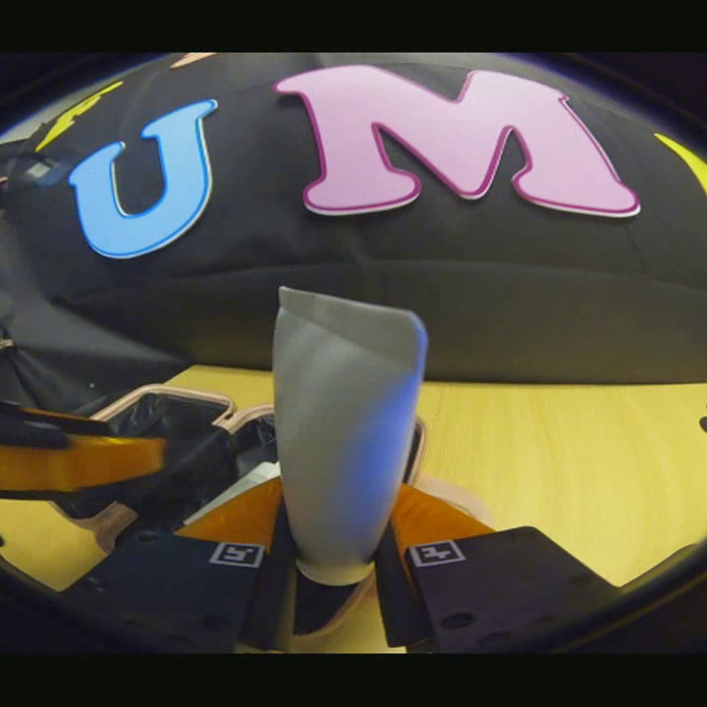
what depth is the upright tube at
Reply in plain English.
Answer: Looks like 6.9 centimetres.
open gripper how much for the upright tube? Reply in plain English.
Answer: 3.5 centimetres wide.
